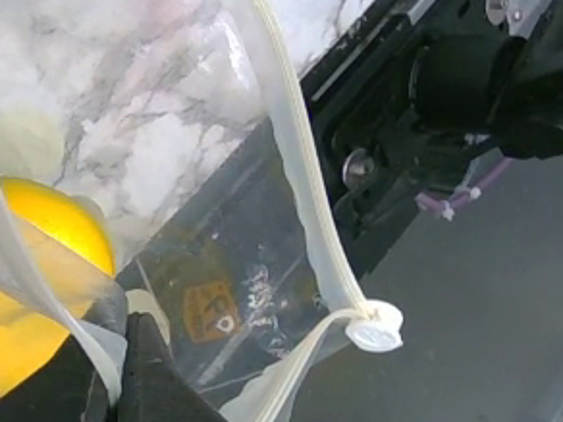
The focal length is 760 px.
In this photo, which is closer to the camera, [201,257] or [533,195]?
[201,257]

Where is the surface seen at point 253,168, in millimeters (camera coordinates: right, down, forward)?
(-17, -24, 437)

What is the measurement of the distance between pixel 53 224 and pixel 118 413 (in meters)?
0.149

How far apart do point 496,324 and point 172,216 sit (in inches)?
15.49

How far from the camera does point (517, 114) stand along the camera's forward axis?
1.492ft

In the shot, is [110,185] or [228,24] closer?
[110,185]

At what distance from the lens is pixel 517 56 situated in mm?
469

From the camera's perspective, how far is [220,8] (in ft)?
1.301

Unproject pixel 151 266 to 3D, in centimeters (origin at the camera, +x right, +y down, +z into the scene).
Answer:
(-6.9, 3.0, 39.4)

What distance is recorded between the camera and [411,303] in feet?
1.921

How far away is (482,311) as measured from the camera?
0.670 m

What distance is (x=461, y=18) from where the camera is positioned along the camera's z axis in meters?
0.544

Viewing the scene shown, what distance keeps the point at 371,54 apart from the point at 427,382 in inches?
10.99

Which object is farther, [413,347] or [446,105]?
[413,347]

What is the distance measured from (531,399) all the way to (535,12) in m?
0.374

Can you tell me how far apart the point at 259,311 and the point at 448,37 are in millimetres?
218

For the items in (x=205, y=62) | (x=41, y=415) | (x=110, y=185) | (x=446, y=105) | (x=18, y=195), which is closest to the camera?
(x=41, y=415)

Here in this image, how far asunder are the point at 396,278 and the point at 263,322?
14.2 centimetres

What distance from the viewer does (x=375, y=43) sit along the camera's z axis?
1.613 feet

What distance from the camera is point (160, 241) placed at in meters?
0.396

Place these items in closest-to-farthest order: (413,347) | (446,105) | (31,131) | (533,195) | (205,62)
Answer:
(31,131)
(205,62)
(446,105)
(413,347)
(533,195)

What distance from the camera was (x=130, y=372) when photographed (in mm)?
104

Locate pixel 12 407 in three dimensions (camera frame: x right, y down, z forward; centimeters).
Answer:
(-3.3, 2.4, 8.8)
